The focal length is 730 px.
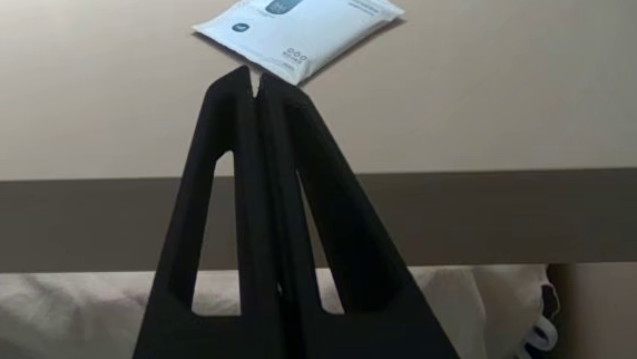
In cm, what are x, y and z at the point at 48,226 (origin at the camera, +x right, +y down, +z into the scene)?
(-17.3, 3.1, 44.5)

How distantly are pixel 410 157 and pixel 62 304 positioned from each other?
0.47m

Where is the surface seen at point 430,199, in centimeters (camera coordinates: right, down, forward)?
(6.5, 1.1, 46.4)

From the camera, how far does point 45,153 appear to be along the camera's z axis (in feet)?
1.42

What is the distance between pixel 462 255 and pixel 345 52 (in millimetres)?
160

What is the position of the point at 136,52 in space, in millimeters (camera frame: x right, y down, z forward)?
(-133, -92, 512)

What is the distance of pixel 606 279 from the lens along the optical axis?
2.527 feet

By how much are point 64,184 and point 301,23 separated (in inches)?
8.56

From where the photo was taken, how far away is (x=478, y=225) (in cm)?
48.7

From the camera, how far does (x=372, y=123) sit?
1.562ft

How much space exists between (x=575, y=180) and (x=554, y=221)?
38mm

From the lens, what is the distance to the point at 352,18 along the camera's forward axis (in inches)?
21.47

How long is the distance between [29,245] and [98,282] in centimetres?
30.7

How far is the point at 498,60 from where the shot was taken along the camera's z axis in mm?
531

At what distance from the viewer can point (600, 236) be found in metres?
0.52

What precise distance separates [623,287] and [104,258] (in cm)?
50.2

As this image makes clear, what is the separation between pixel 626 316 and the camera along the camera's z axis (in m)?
0.74

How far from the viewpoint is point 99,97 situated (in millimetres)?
475
